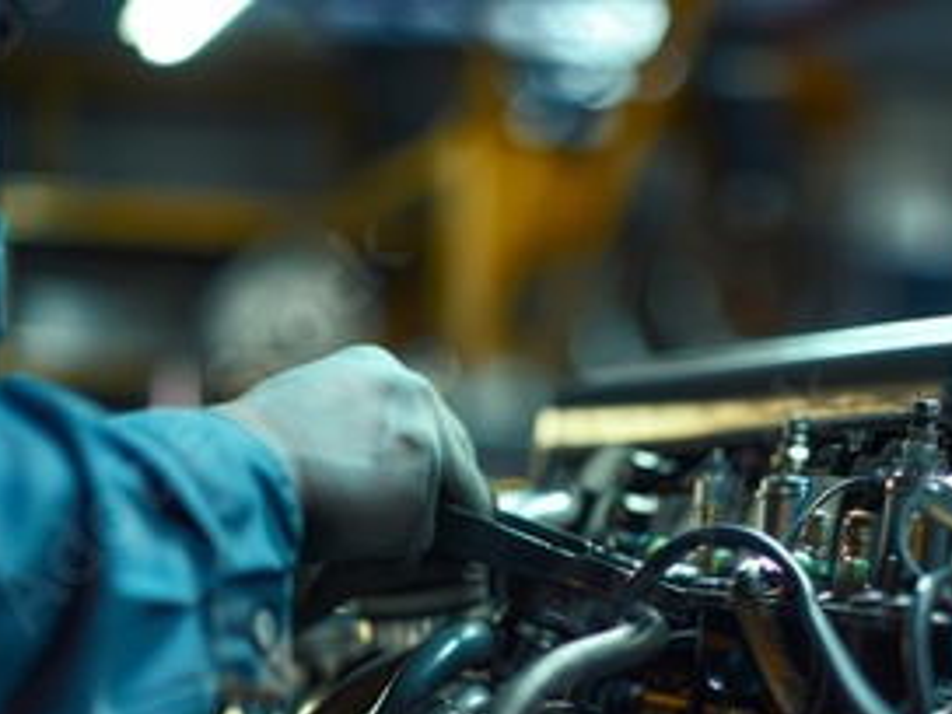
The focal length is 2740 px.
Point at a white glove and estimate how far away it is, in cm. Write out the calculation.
Pixel: (365, 453)
Endpoints: (271, 379), (488, 509)
Apparent size = √((488 - 271)² + (509 - 379)²) = 253 px
Physical size ≈ 12.0 cm
Distance = focal length · physical size / apparent size = 2740 · 12.0 / 253 = 130.0 cm
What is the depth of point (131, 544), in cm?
113.4
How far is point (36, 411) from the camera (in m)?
1.146
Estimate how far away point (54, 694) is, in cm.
112.7
